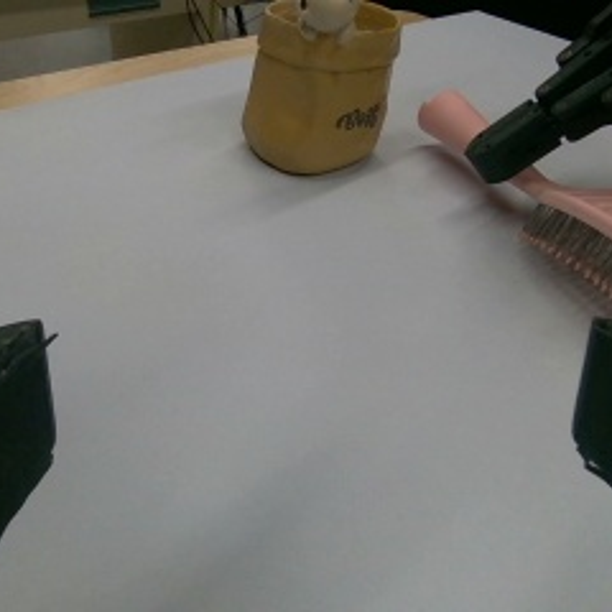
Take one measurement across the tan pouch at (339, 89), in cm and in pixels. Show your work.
True size ~ 7.6 cm
Opposite edges: (254, 73), (387, 98)
Size in pixels = sqrt((387 - 254)**2 + (98 - 73)**2) = 135 px
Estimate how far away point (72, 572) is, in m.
0.149
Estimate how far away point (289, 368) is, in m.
0.210
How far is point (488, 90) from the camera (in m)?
0.451
